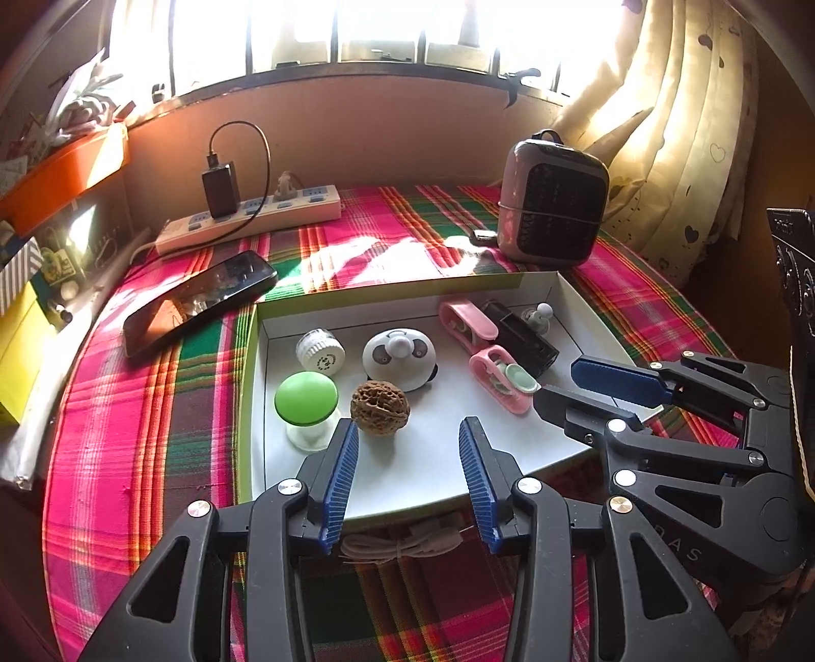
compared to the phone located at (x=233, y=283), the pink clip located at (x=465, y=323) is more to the right in this shot.
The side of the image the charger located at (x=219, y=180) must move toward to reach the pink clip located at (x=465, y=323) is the right.
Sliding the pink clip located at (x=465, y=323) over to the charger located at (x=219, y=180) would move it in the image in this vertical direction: up.
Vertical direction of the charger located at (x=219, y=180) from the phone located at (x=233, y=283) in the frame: up
